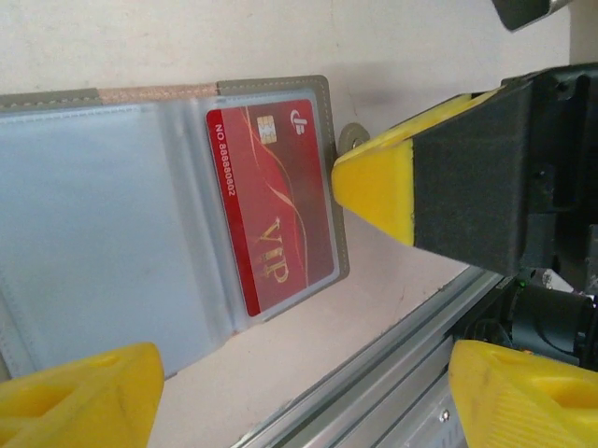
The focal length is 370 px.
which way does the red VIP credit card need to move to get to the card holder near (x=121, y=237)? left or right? left
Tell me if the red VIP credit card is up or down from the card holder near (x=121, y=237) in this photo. up
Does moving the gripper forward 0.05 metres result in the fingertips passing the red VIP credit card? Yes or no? no
